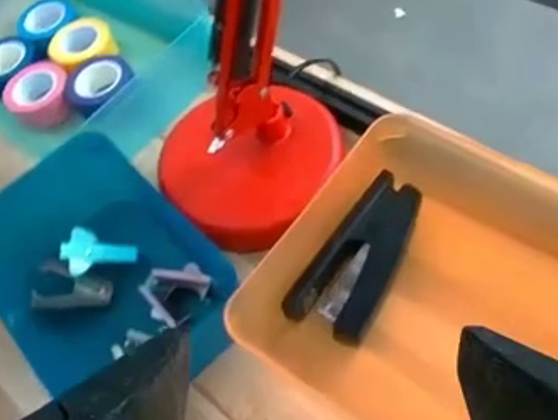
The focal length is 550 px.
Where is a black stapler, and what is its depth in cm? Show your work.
Position in the image: (362, 251)
Opposite edges: (328, 238), (392, 275)
Size in the image = √((392 − 328)² + (275 − 238)²) = 74 px
Physical size ≈ 4.8 cm
Distance from the camera = focal length × physical size / size in the image = 550 × 4.8 / 74 = 35.7 cm
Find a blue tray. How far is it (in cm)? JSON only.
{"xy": [85, 188], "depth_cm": 42.8}
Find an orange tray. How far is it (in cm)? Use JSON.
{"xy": [538, 263], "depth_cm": 36.3}
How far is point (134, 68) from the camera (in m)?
0.522
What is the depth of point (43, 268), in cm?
39.5
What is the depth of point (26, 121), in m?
0.494
